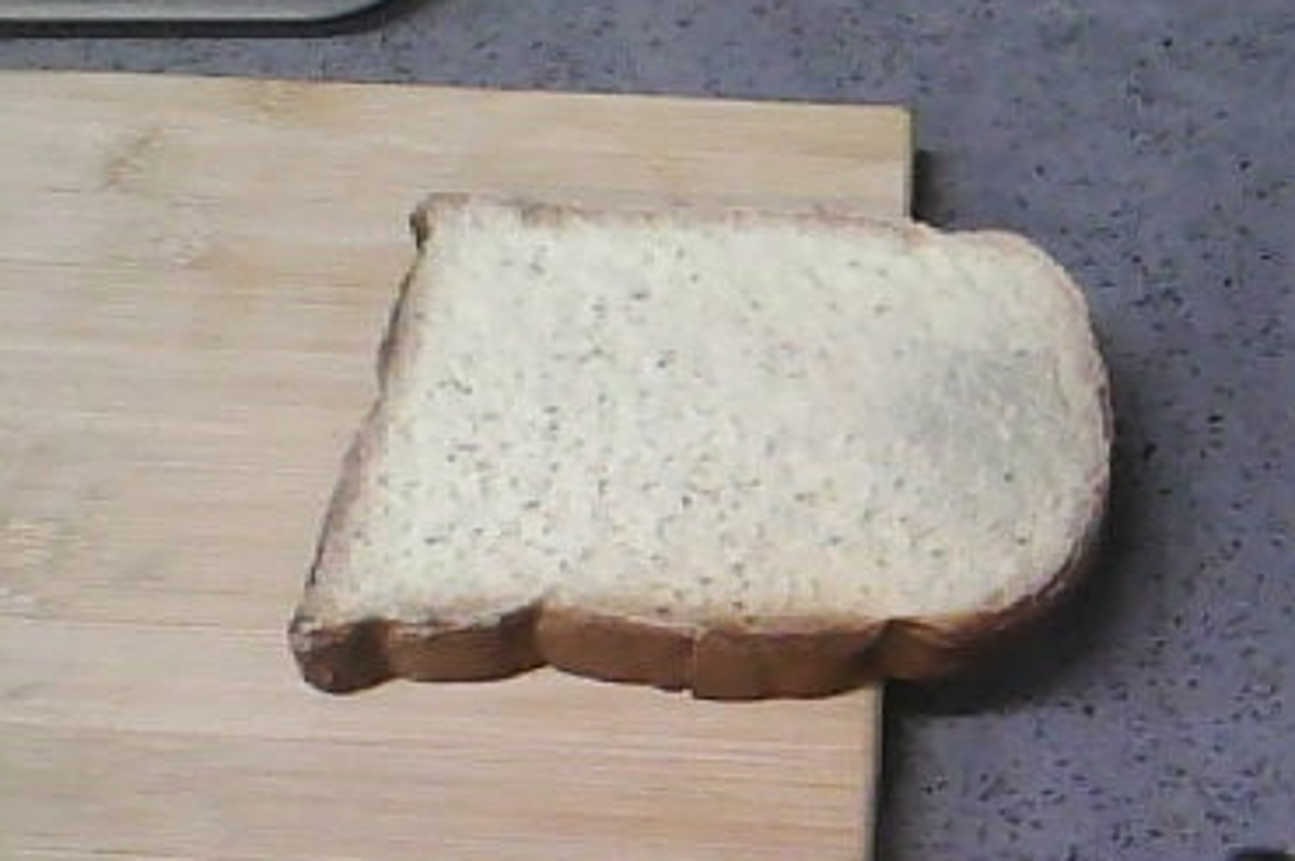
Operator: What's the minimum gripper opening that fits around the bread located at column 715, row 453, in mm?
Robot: My estimate is 136 mm.
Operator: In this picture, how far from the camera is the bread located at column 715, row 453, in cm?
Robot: Roughly 31.2 cm.
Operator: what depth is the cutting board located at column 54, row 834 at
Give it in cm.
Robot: That's 28.5 cm.
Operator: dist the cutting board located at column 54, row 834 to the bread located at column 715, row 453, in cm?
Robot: About 12.7 cm apart.
